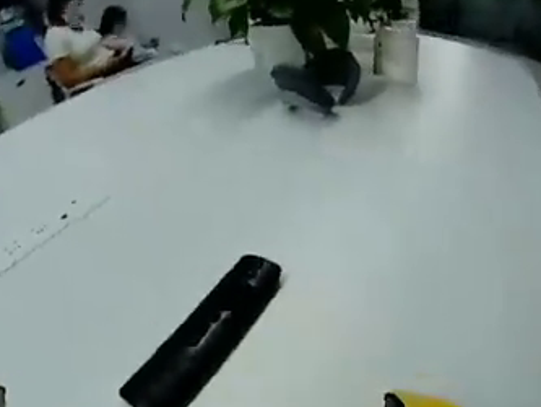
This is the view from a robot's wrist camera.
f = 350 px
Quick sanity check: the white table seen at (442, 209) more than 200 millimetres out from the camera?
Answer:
yes
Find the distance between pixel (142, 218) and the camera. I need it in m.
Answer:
0.346 metres
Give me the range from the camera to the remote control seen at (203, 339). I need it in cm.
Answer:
21.7 centimetres
